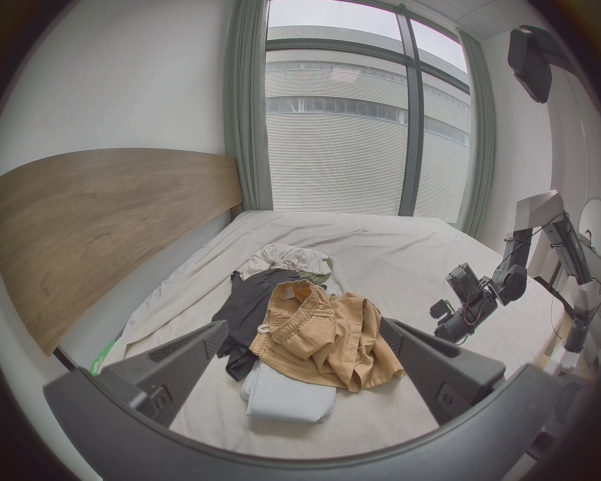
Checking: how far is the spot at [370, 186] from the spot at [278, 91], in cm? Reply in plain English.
Measured point to point, the spot at [370, 186] and the spot at [278, 91] are 123.1 cm apart.
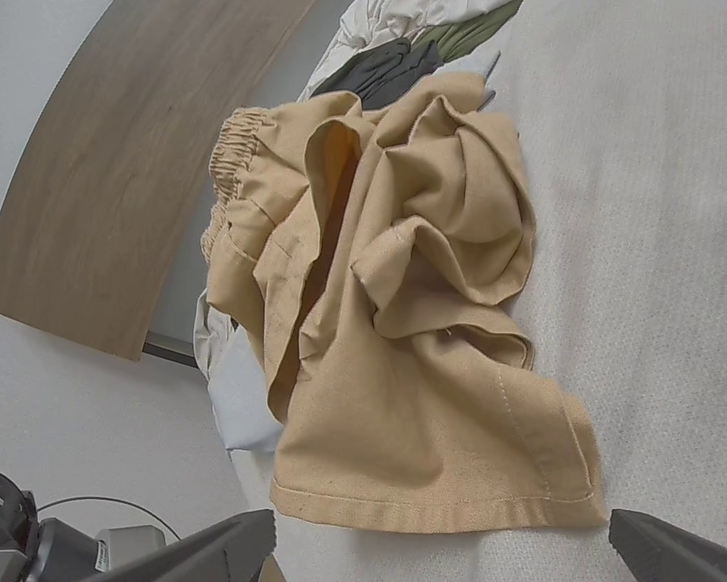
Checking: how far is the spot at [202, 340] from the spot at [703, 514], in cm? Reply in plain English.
Measured point to point, the spot at [202, 340] and the spot at [703, 514] are 74.1 cm apart.
